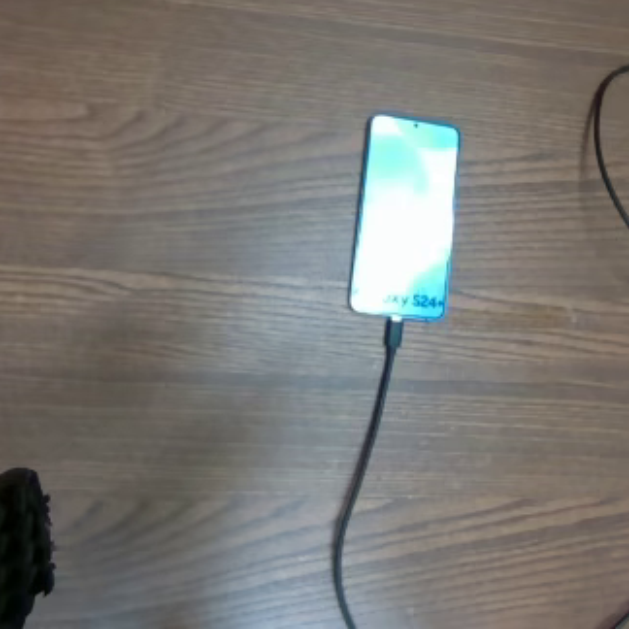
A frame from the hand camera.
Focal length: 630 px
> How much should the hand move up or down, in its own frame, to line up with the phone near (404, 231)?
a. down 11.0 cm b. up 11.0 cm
a.
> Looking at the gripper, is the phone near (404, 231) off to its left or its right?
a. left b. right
b.
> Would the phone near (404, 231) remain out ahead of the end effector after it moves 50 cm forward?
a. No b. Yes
a.
